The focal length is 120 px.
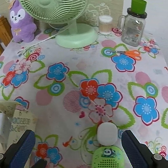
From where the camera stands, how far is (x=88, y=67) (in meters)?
0.388

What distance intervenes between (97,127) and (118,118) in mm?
57

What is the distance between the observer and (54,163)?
0.231 m

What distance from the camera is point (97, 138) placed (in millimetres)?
250

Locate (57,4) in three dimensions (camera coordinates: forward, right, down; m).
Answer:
(0.273, -0.066, -0.214)

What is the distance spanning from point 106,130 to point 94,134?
1.27 inches

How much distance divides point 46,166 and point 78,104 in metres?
0.179

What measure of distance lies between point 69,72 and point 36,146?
9.28 inches

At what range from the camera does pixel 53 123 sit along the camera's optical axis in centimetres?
28.8

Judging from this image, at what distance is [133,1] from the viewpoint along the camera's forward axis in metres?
0.311

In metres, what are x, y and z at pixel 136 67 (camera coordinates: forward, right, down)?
(0.378, 0.172, -0.057)

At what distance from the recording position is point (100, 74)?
0.370 meters

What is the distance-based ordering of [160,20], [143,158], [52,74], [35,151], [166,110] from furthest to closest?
[160,20]
[52,74]
[166,110]
[35,151]
[143,158]

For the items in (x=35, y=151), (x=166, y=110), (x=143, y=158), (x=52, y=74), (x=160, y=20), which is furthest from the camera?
(x=160, y=20)

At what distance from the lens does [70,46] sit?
17.59 inches

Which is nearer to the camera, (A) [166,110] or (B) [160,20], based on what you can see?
(A) [166,110]

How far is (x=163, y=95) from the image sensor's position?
31.6 cm

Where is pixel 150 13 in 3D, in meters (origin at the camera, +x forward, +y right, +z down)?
(0.435, 0.306, -0.332)

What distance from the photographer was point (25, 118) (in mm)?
234

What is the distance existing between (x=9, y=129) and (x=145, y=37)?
607 millimetres

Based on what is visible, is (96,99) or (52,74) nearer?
(96,99)

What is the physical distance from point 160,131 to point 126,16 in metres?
0.388
